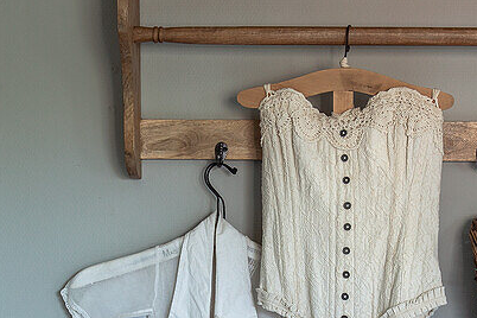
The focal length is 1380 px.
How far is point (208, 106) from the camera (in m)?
2.556
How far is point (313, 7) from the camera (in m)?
2.551
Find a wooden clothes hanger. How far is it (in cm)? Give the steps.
Position in the image: (339, 84)
Edge pixels: (237, 93), (446, 93)
Size in pixels = 446 - 237 = 209 px
Real size ≈ 37.1 cm
Depth = focal length · real size / size in pixels = 1380 · 37.1 / 209 = 245.0 cm
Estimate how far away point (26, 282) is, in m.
2.571
